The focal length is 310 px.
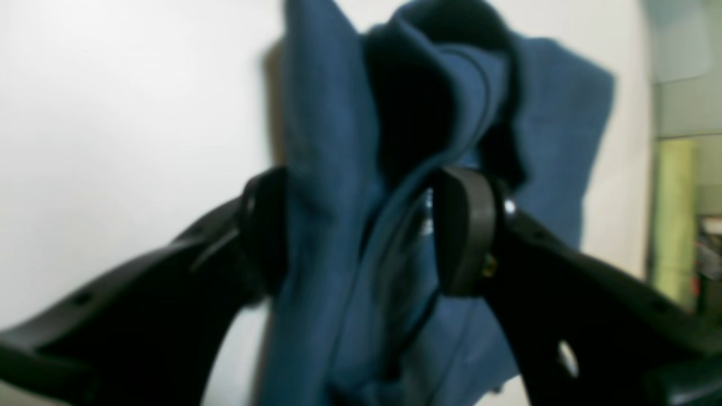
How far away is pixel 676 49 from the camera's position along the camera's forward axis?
0.473 m

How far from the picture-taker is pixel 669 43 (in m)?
0.474

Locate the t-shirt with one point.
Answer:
(338, 170)

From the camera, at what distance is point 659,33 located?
1.553ft
